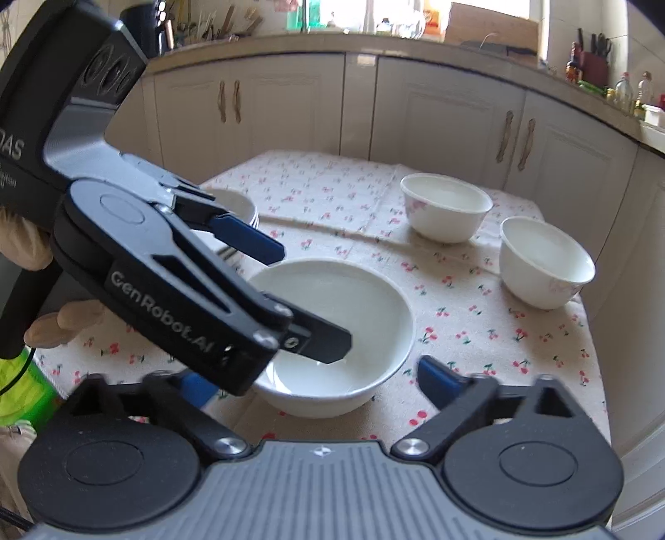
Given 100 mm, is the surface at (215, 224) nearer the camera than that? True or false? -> False
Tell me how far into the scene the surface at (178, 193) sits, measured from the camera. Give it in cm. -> 14.7 cm or so.
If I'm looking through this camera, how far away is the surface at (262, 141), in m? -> 0.877 m from the camera.
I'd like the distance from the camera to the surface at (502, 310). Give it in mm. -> Approximately 250 mm.
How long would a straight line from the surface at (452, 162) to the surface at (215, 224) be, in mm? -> Looks like 730 mm.
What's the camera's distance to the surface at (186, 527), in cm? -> The camera is 3.4 cm from the surface at (186, 527).
